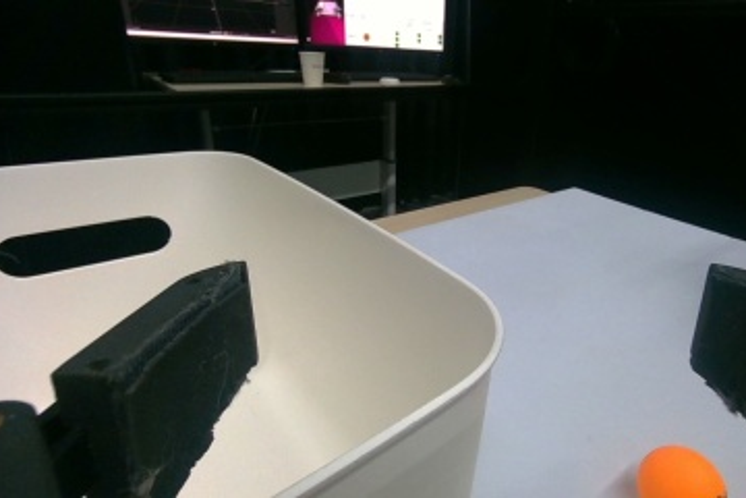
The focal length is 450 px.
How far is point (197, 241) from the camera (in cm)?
29.3
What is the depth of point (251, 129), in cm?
175.4
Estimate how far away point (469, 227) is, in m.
0.599
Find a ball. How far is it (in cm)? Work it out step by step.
Location: (680, 474)
Opposite edges: (639, 471), (718, 471)
Span in the image = 718 - 639 = 79 px
Physical span ~ 3.7 cm
Distance = focal length * physical span / span in the image = 450 * 3.7 / 79 = 21.1 cm
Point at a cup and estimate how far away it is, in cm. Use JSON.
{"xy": [311, 67], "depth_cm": 139.1}
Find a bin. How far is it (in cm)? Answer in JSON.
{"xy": [450, 301], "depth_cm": 15.2}
